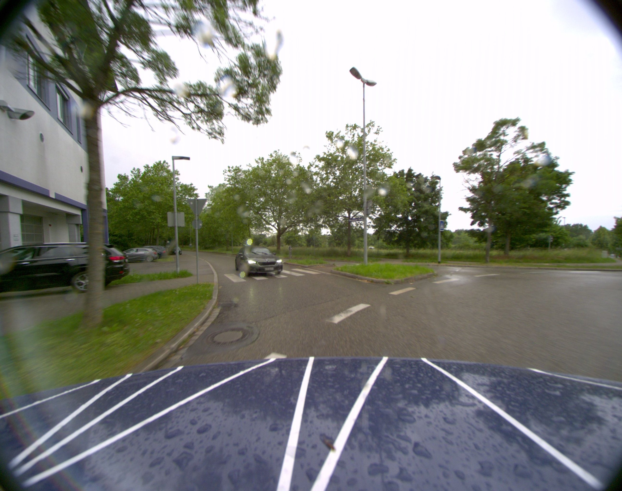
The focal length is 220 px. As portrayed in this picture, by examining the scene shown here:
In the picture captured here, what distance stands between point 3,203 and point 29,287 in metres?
7.95

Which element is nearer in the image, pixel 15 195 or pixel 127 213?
pixel 15 195

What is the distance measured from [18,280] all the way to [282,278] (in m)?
8.51

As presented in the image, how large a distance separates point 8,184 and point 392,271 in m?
18.1

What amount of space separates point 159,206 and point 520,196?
132 feet

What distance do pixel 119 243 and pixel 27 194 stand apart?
115 feet

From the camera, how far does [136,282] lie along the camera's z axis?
9663 millimetres

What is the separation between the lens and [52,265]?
7071 millimetres

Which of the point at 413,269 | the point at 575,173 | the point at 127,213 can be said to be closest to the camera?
the point at 413,269

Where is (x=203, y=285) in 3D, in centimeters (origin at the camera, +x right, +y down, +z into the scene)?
(-427, 148, 861)

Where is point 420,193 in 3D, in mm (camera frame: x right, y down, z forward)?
(13390, -6751, 27064)

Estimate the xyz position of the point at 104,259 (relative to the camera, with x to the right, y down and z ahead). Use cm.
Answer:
(-739, 39, 775)

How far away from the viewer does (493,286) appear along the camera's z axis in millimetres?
8050

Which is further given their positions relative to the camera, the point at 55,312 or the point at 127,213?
the point at 127,213

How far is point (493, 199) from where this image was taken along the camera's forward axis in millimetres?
13829

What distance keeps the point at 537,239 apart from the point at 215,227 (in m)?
60.3

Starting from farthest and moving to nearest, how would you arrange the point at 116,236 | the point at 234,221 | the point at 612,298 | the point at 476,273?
the point at 116,236 → the point at 234,221 → the point at 476,273 → the point at 612,298

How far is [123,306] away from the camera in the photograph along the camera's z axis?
5.81 meters

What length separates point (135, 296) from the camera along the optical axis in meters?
7.23

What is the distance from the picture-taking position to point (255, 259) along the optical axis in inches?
436

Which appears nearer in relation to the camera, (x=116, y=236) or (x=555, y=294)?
(x=555, y=294)

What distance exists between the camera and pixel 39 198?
1321cm

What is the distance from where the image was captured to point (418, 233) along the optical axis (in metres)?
23.4
